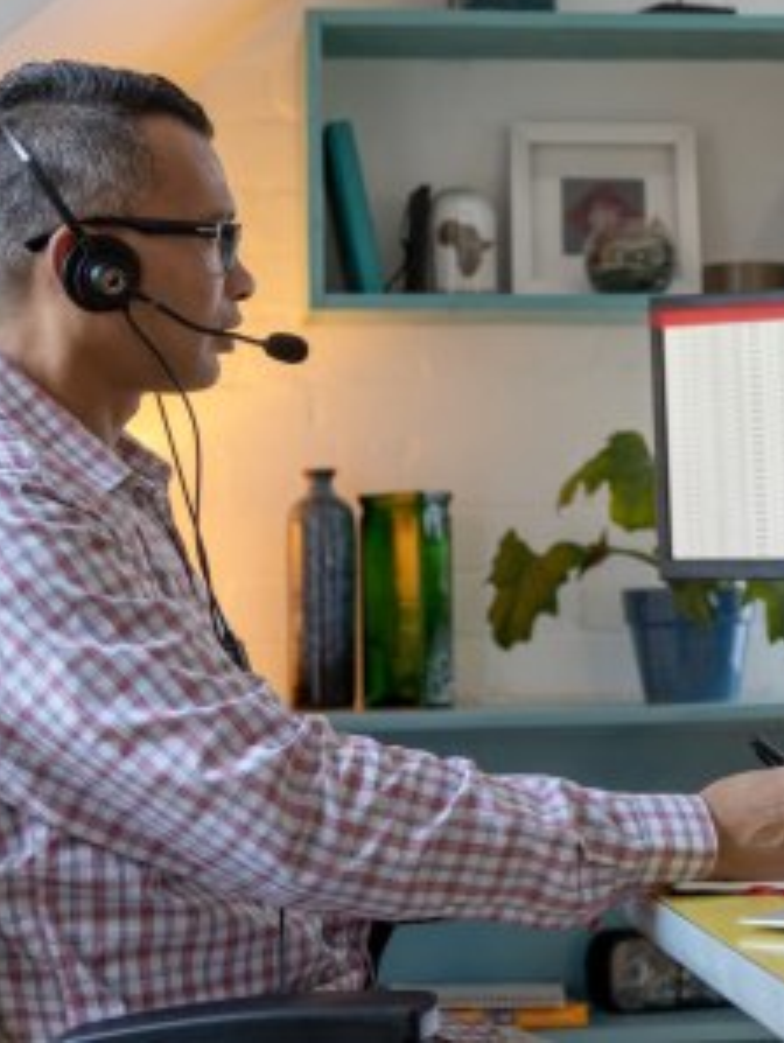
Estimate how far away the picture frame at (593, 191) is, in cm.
319.3
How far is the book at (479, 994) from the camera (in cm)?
286.6
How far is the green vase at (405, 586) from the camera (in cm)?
294.9
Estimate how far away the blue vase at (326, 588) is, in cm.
295.5
